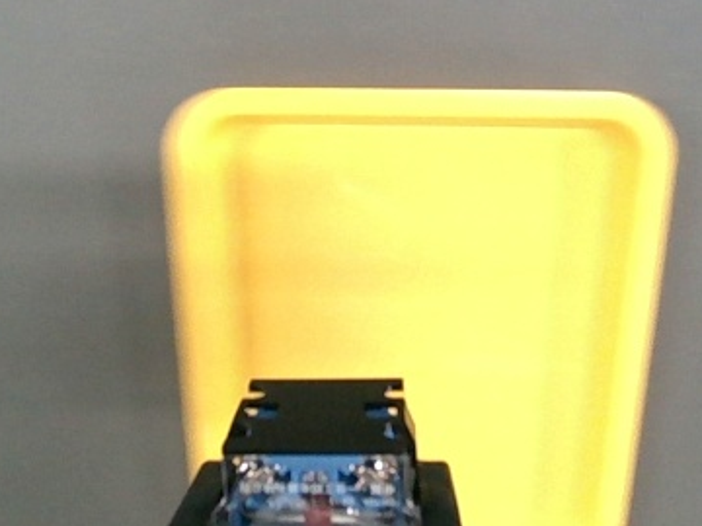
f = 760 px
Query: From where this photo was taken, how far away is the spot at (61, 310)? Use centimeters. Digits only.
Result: 47.9
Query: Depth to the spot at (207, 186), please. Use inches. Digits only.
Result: 16.5
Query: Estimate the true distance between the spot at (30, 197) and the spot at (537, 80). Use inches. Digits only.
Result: 12.0
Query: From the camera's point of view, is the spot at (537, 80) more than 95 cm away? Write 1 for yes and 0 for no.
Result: 0
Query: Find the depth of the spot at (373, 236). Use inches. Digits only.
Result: 17.5
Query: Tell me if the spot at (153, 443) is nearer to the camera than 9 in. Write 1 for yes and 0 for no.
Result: 0
